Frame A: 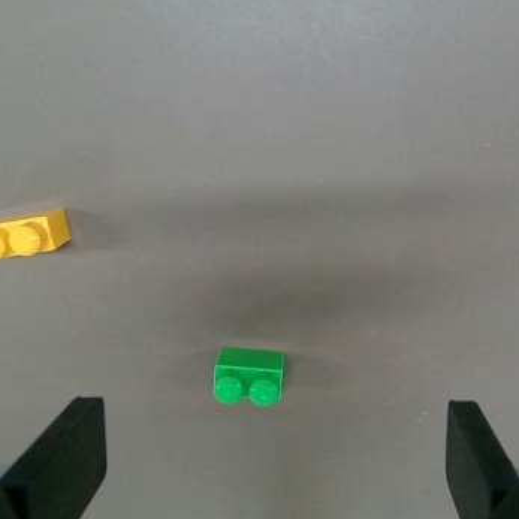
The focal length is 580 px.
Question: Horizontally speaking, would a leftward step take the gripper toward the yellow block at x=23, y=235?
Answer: yes

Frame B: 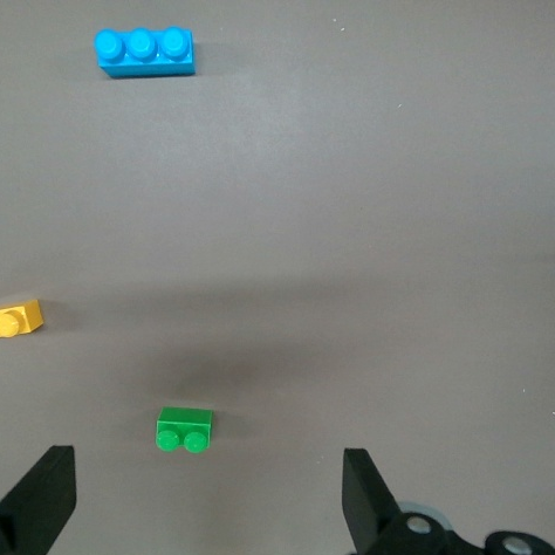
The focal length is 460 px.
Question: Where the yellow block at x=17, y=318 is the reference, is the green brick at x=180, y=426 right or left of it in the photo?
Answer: right

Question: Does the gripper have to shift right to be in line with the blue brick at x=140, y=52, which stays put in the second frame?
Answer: no

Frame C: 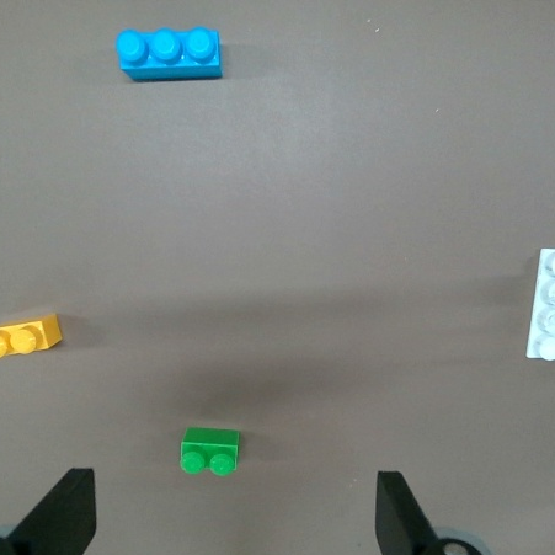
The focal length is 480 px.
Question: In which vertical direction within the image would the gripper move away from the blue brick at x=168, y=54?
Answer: down

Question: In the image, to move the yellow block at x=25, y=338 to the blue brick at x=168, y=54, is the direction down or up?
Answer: up

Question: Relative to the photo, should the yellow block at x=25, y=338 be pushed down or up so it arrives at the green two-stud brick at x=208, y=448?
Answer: down

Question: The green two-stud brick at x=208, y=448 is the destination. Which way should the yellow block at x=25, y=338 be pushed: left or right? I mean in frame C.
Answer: right

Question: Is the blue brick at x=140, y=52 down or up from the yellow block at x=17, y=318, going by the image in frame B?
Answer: up

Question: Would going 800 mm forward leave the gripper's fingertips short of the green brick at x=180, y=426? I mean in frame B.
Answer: no

